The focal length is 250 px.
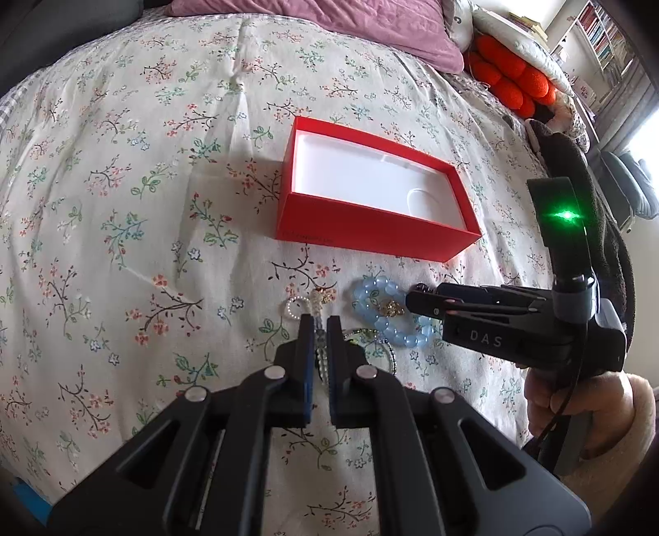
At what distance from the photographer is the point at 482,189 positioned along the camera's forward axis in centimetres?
33.4

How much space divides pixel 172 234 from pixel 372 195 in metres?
0.164

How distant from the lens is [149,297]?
0.488 ft

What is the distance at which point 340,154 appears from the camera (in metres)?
0.208

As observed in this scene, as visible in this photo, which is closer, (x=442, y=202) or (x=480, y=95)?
(x=442, y=202)

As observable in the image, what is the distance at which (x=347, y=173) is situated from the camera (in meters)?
0.204

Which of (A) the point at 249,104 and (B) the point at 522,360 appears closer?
(B) the point at 522,360

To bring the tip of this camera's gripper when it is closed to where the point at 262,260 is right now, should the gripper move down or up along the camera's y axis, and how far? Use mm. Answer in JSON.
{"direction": "up", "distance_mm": 34}

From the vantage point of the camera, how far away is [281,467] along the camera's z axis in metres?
0.130

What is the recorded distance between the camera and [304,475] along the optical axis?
0.427 ft

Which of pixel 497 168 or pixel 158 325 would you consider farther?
pixel 497 168

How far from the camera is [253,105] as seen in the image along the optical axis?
24.9 cm

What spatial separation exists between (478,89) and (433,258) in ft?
2.294

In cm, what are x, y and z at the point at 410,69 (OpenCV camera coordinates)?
(18.6, -38.8, 38.4)

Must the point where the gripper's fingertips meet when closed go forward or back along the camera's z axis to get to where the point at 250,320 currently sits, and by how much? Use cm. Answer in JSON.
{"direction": "forward", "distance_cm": 4.1}

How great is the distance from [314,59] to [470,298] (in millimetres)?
383

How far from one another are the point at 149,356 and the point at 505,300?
10.84 inches

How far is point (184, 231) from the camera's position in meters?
0.174

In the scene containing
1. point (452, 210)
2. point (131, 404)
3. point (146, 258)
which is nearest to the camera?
point (131, 404)

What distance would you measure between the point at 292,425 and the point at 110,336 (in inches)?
6.02

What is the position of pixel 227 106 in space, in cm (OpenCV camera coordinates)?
(-10.2, -17.1, 23.5)

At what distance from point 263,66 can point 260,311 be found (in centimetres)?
32.1

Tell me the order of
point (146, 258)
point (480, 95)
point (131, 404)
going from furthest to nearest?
point (480, 95) → point (146, 258) → point (131, 404)

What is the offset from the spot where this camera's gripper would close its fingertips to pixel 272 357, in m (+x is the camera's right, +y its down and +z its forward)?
(-0.032, 0.034, 0.035)

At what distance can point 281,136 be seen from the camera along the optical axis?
248mm

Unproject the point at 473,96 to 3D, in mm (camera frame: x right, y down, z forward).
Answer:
(417, -441, 483)

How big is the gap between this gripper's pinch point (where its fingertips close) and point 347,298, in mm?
75
